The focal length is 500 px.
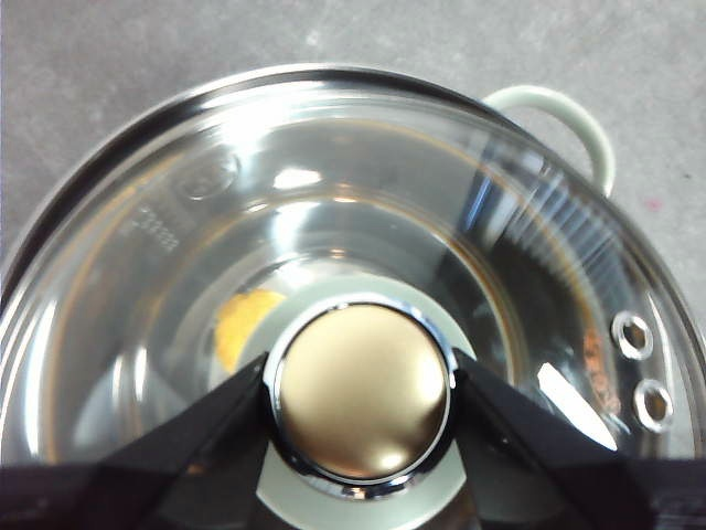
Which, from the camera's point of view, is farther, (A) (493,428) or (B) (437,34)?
(B) (437,34)

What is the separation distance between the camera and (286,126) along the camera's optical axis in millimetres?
173

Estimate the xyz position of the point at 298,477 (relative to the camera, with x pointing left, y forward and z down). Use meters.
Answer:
(0.014, 0.115, 0.049)

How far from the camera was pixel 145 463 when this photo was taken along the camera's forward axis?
78mm

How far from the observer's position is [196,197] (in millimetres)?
178

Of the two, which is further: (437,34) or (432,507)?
(437,34)

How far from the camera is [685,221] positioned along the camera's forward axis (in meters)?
0.353

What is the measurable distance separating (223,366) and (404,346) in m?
0.105

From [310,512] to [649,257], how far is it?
0.446 feet

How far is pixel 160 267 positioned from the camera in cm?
18.4

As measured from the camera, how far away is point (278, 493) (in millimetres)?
114

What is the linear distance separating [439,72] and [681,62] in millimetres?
191

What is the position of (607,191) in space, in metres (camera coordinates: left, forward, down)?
(-0.109, 0.223, -0.033)

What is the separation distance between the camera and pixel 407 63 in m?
0.361

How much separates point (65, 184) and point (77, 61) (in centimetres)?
22.7

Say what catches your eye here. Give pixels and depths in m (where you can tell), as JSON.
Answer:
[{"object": "yellow corn", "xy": [245, 325]}, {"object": "pot handle", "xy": [563, 116], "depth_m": 0.232}]

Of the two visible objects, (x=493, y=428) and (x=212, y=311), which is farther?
(x=212, y=311)

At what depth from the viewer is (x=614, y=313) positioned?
6.98 inches
